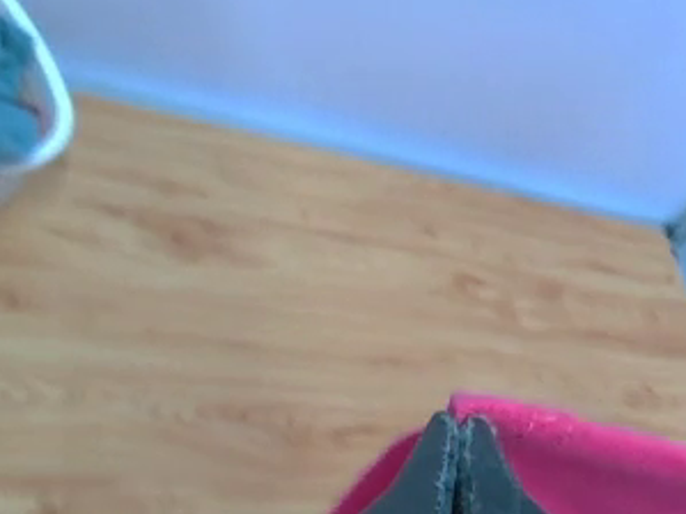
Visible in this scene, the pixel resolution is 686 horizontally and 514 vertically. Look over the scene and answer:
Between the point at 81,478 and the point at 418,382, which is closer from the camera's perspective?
the point at 81,478

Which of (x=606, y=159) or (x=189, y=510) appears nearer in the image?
(x=189, y=510)

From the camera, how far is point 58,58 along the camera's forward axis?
2.901 ft

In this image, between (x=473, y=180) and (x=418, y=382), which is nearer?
(x=418, y=382)

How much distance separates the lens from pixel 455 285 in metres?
0.949

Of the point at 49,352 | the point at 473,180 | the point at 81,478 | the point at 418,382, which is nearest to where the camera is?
the point at 81,478

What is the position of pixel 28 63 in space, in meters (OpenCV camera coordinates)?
(-0.247, -0.153, 0.762)

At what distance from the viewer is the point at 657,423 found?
957 millimetres

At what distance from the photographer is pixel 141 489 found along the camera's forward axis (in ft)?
2.200

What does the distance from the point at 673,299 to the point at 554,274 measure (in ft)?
0.647

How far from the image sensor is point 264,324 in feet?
2.660

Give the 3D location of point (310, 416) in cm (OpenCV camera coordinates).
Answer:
(-2.6, 13.7, 77.2)

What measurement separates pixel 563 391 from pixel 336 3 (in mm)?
453

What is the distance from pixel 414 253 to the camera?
3.115 ft

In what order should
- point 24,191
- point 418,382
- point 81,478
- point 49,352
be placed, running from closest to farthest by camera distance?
point 81,478 < point 49,352 < point 24,191 < point 418,382

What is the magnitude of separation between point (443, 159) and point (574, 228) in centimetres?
19.3

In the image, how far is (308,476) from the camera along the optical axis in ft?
2.413

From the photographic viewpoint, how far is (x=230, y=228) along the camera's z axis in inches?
33.94

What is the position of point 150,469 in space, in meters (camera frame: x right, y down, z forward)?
(-0.142, 0.159, 0.684)

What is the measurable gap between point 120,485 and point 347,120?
48.7 cm

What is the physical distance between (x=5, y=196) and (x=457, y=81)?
1.541 feet

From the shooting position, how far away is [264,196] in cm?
90.7

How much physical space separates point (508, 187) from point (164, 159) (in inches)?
16.91
